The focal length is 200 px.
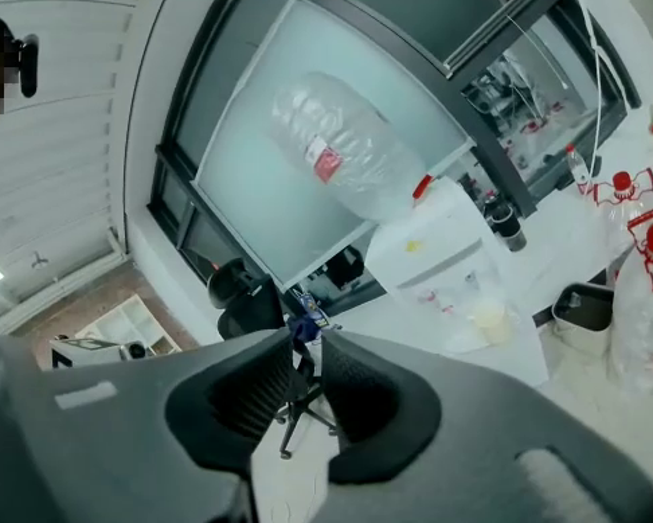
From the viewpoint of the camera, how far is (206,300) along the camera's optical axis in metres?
2.060

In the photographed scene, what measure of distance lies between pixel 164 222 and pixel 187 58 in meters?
1.853

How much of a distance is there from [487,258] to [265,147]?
48.50 inches

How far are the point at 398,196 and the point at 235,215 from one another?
137.3 centimetres

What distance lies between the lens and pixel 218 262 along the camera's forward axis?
6.250 feet

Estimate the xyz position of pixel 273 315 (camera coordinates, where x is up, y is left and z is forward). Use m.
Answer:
(-0.310, 0.296, 1.124)

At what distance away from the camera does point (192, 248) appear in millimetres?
1967

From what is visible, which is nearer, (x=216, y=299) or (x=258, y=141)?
(x=216, y=299)

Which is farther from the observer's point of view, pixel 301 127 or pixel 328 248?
pixel 328 248

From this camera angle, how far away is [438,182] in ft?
1.657

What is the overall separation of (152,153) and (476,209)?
7.865ft

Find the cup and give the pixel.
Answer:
(491, 320)

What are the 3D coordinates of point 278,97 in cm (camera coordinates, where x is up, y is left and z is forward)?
(41.5, 11.5, 40.7)

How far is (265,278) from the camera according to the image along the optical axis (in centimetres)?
111.5

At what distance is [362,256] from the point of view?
4.604ft

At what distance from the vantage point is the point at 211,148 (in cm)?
123.1

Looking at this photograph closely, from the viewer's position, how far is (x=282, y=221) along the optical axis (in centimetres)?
134.1

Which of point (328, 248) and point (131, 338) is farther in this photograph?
point (131, 338)
